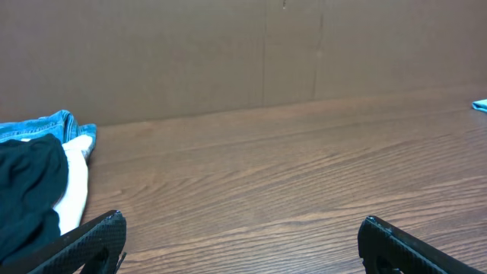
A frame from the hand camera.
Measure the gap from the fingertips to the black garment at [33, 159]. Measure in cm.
Approximately 41.3cm
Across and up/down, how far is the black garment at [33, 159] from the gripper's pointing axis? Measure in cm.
31.4cm left; 11.7cm down
